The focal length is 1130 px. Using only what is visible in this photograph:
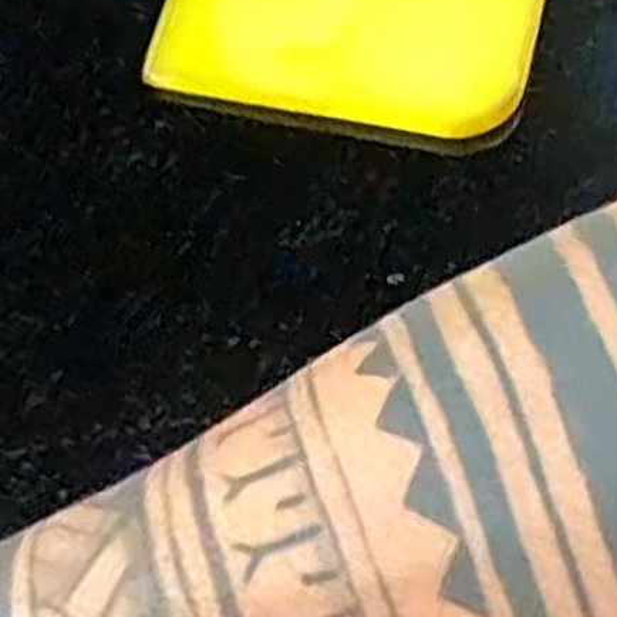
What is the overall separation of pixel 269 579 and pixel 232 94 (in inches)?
4.29

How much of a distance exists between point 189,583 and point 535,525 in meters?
0.045

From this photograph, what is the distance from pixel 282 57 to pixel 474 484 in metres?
0.107

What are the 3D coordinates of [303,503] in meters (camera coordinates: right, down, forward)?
(-0.001, 0.025, 0.149)

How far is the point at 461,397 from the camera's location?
0.148m

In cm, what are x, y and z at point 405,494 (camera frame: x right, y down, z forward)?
(1.3, 2.4, 14.6)

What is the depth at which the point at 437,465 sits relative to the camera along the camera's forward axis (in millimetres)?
146

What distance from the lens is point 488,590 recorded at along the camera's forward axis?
0.467 feet

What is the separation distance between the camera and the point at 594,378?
5.59 inches

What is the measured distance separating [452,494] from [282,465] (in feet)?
0.077

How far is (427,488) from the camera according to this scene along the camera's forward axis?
0.477 feet

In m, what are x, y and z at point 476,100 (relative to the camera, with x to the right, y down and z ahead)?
(0.032, -0.040, 0.214)

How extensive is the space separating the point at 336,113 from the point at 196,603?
105 millimetres

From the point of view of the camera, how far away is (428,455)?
147 mm

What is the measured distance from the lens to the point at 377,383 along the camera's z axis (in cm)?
15.5

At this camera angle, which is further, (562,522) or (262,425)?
(262,425)

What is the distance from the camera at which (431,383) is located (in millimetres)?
151

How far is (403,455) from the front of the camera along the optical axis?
0.148 m

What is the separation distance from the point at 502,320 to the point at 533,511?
0.086 feet
